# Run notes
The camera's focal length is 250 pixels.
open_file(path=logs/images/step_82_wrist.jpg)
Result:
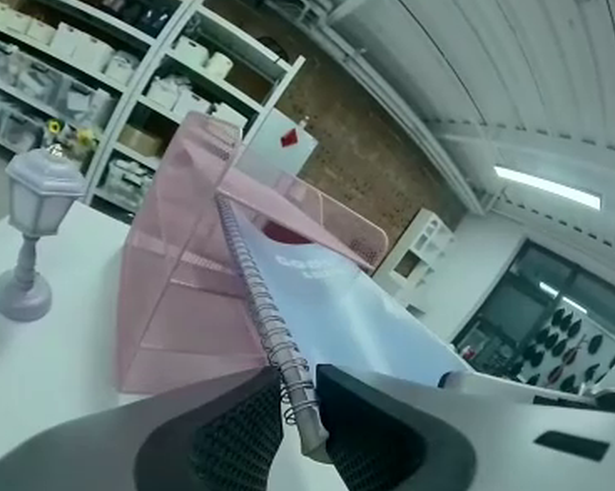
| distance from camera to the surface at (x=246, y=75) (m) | 2.21 |
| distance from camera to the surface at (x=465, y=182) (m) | 3.29 |
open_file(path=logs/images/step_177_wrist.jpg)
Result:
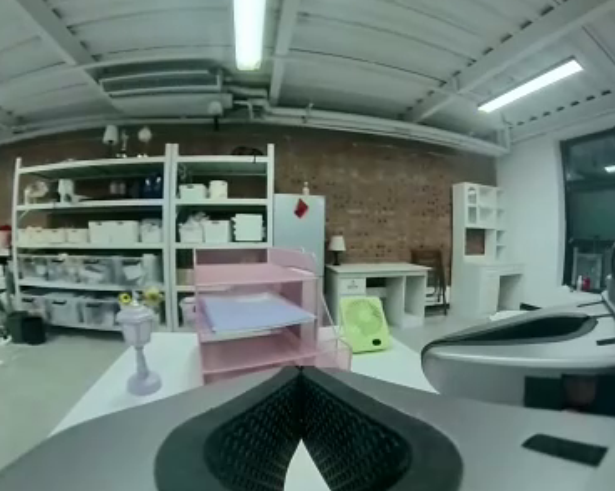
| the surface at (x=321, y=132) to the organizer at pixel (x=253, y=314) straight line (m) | 3.09 |
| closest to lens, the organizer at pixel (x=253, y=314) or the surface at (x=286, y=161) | organizer at pixel (x=253, y=314) |
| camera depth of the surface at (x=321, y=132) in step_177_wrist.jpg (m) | 3.10 |
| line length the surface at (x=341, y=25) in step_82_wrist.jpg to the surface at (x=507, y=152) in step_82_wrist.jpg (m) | 2.40 |
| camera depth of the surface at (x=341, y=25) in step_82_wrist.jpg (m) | 2.25 |
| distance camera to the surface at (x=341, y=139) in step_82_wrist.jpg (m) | 2.87 |
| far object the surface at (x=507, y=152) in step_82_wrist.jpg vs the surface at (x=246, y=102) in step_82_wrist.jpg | surface at (x=507, y=152) in step_82_wrist.jpg |
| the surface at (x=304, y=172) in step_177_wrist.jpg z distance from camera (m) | 3.08 |
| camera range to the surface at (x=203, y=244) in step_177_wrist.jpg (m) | 2.32 |
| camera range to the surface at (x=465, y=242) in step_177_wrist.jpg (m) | 3.32 |
